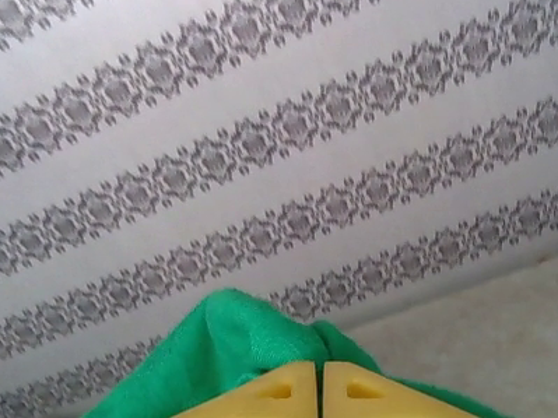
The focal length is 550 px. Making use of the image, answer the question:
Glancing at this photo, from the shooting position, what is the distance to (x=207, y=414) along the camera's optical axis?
0.075m

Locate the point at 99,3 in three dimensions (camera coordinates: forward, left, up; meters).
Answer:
(0.627, 0.203, 0.234)

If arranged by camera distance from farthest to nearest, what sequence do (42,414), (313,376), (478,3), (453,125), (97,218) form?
(42,414) → (97,218) → (453,125) → (478,3) → (313,376)

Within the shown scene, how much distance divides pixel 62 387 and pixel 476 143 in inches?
30.48

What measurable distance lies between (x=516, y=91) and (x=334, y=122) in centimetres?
22.9

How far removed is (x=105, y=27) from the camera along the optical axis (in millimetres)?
641

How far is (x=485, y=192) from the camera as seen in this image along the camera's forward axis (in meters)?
0.735

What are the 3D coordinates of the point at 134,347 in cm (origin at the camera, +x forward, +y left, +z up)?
(90.4, 22.9, -22.0)

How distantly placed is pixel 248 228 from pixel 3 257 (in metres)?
0.360

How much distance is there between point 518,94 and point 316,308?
0.424 metres

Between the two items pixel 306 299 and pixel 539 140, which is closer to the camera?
pixel 539 140

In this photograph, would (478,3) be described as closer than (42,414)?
Yes

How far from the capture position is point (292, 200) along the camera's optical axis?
29.68 inches

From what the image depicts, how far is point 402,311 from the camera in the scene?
835 mm

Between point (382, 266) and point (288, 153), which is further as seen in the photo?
point (382, 266)

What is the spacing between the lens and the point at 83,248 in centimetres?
80.8

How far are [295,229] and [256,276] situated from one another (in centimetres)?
10.0

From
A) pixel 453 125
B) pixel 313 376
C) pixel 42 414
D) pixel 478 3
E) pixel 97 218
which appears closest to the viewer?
pixel 313 376

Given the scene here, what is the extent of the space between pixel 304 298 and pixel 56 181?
1.273ft

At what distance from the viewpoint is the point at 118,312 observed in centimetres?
86.8

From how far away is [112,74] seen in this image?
26.42 inches

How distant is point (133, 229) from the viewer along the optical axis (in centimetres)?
78.8

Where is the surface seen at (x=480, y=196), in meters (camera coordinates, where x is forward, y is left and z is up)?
(0.738, -0.276, 0.017)
